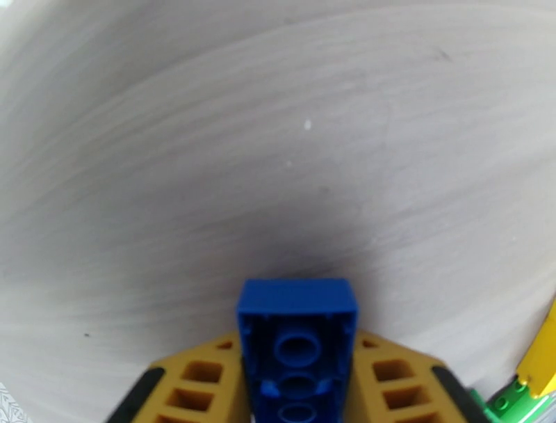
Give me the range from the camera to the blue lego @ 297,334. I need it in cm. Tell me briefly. It's 6.7 cm away.
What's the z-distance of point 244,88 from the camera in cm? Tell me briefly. 8.1 cm.
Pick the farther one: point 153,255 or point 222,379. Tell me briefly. Point 153,255 lies farther out.
